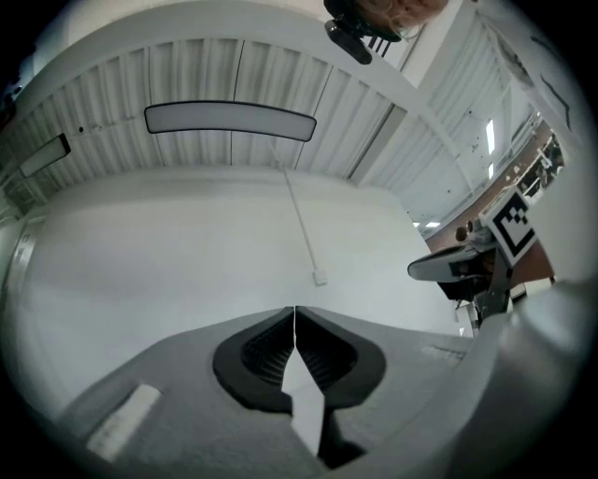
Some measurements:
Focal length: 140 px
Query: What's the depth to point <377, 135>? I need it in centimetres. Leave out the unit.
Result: 139.6
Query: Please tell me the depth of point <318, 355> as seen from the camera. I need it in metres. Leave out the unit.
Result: 0.077
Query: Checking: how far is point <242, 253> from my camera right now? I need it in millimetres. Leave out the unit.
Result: 866
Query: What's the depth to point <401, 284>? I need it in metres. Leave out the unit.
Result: 1.109
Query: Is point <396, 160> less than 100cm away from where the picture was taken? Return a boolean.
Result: false
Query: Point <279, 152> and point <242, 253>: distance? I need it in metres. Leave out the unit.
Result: 1.181
